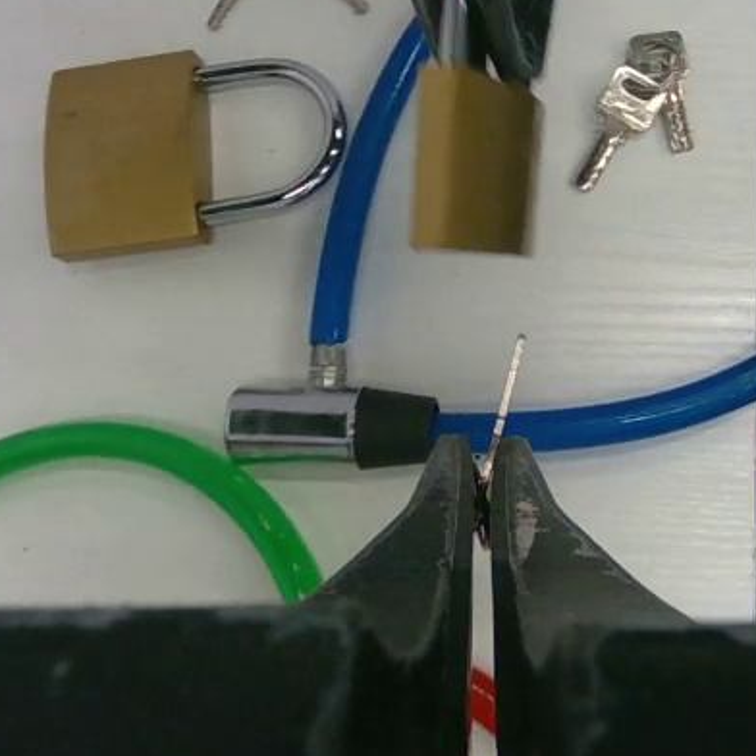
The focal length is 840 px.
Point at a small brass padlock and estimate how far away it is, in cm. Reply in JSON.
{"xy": [130, 201], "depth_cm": 26.6}
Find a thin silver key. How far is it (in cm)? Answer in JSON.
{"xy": [658, 56], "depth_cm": 26.8}
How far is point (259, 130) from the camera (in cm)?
28.3
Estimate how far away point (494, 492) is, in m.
0.115
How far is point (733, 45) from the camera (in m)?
0.269
